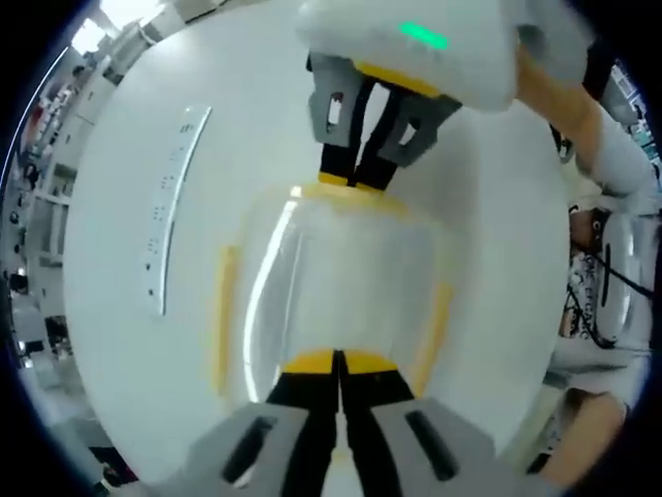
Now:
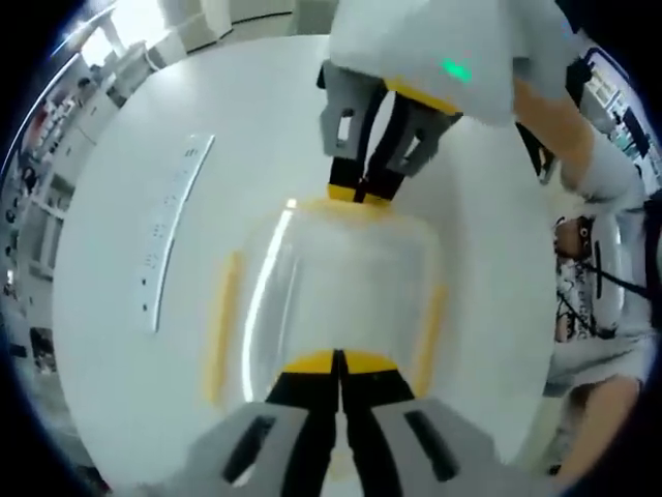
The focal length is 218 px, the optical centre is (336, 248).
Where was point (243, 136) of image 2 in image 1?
[241, 105]
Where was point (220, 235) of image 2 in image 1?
[220, 214]
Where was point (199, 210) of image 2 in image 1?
[197, 189]
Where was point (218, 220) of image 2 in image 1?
[217, 197]
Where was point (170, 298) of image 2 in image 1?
[174, 281]
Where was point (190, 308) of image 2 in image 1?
[194, 289]
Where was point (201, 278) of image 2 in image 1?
[202, 259]
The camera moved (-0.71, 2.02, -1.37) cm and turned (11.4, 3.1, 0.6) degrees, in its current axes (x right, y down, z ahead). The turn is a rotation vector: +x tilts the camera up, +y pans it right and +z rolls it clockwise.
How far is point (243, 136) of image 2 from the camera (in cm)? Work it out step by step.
Same point in image 1: (241, 105)
Lens distortion: too large to triangulate
Estimated depth ≈ 25.4 cm
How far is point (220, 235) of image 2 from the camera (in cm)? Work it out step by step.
Same point in image 1: (220, 214)
Lens distortion: too large to triangulate
Estimated depth ≈ 21.4 cm
